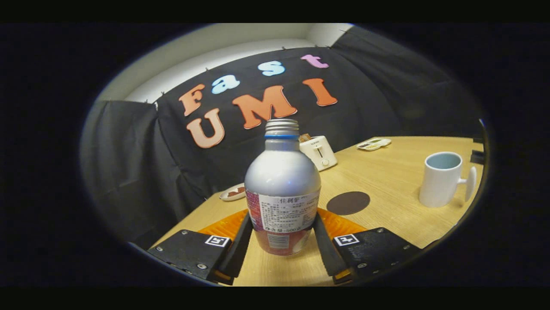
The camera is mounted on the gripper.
(1) Where along the depth axis is the orange mat at column 223, row 224, counting from the camera?
Solution: about 10.1 centimeters
(2) What's the depth to the silver metal bottle at column 282, row 181?
Solution: about 9.4 centimeters
(3) Taking depth into account, what's the distance between the orange mat at column 223, row 224 and the silver metal bottle at column 282, row 181?
Solution: about 6.8 centimeters
